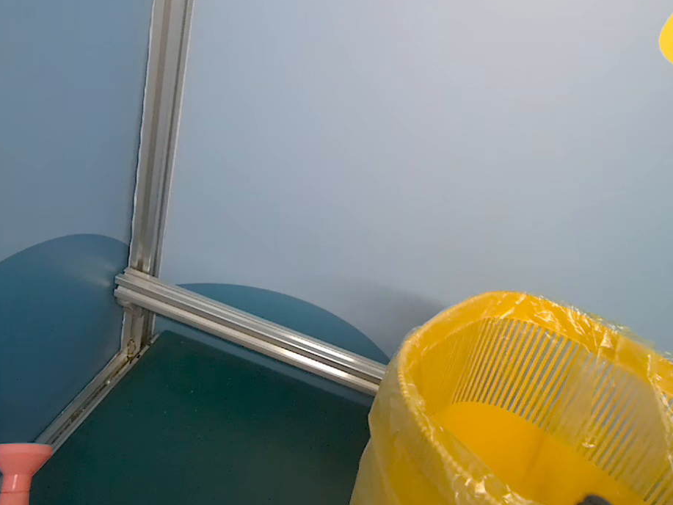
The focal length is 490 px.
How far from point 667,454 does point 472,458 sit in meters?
0.23

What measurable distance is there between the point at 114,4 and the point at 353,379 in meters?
0.47

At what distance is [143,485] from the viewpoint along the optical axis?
49.1 centimetres

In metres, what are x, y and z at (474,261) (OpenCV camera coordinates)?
(0.160, 0.011, 0.590)

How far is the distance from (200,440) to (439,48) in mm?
473

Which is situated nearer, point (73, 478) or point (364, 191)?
point (73, 478)

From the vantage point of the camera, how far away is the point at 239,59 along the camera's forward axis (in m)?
0.54

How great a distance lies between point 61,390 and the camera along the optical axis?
0.57 metres

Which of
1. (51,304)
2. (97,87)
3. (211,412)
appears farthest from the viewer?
(211,412)

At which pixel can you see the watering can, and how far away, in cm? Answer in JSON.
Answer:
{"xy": [14, 492], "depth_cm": 34.9}

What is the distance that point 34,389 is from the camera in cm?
51.6

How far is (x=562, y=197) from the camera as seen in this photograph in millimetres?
544

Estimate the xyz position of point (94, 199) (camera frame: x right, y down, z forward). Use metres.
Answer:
(-0.269, -0.054, 0.528)

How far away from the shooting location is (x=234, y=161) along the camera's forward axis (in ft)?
1.93

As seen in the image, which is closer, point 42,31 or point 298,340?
point 42,31

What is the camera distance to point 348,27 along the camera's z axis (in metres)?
0.51

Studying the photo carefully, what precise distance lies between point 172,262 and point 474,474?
52.8cm

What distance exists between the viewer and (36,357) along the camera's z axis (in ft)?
1.65
